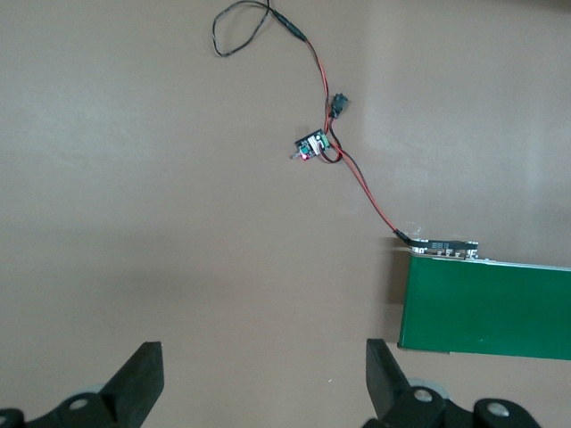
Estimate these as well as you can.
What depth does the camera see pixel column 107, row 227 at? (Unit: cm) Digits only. 58.4
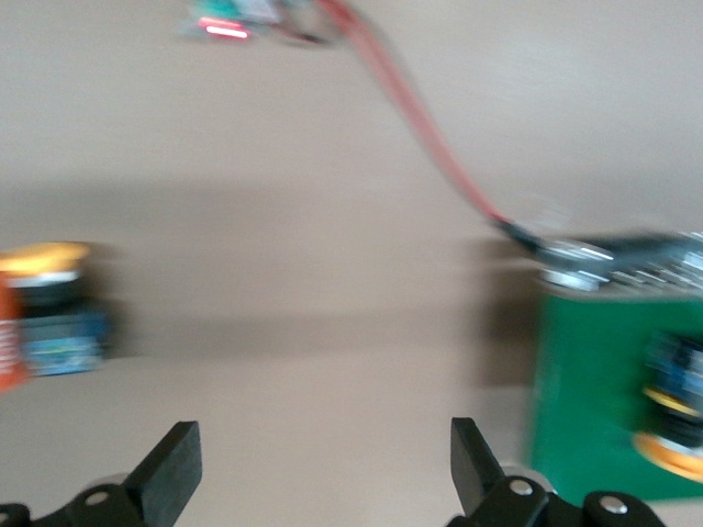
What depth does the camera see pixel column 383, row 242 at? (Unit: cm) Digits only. 28.5
